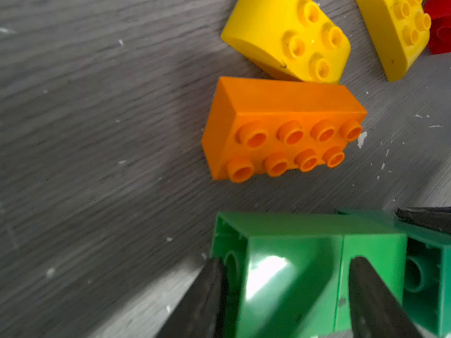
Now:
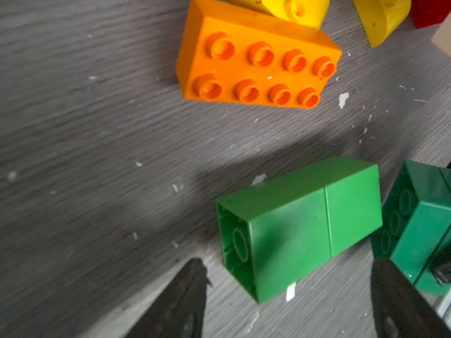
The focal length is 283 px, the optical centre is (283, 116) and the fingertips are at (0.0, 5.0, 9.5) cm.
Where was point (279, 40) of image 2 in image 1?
[307, 116]
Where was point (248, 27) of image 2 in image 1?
[278, 111]
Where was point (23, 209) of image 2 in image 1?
[62, 303]
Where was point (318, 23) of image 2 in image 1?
[340, 76]
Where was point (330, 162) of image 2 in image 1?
[352, 216]
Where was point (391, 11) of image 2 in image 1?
[411, 49]
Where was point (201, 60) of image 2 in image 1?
[232, 149]
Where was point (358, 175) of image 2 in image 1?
[382, 237]
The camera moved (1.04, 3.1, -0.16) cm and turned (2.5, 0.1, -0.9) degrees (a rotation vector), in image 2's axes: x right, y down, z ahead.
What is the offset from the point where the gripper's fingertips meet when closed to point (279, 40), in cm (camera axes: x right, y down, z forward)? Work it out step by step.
Same point in image 1: (307, 116)
Lens distortion: small
Corrected for the turn = (307, 116) rotated by (-2.5, -0.1, 0.9) degrees = (306, 129)
Parallax in y = 129 - 40 = 89 px
Pixels from centre = 129 - 116 = 13 px
Depth = (focal length · move down - pixels from centre · move ahead) / parallax = (283 · 3.1 - 13 · (-0.16)) / 89 = (877.3 - (-2.08)) / 89 = 879.38 / 89 = 9.9 cm
Right of the camera ≈ -0.1 cm
Down from the camera ≈ -2.5 cm
From the fingertips = (right, down, depth) - fingertips = (-0.1, -2.5, 9.9) - (0.0, 5.0, 9.5) = (-0.1, -7.5, 0.4) cm
Between the fingers? no
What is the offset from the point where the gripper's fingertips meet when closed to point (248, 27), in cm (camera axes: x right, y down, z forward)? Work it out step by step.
Same point in image 1: (278, 111)
Lens distortion: small
Corrected for the turn = (278, 111) rotated by (-2.5, -0.1, 0.9) degrees = (277, 123)
Parallax in y = 123 - 27 = 96 px
Pixels from centre = 123 - 116 = 7 px
Depth = (focal length · move down - pixels from centre · move ahead) / parallax = (283 · 3.1 - 7 · (-0.16)) / 96 = (877.3 - (-1.12)) / 96 = 878.42 / 96 = 9.2 cm
Right of the camera ≈ -1.1 cm
Down from the camera ≈ -2.7 cm
From the fingertips = (right, down, depth) - fingertips = (-1.1, -2.7, 9.2) - (0.0, 5.0, 9.5) = (-1.1, -7.7, -0.3) cm
Between the fingers? no
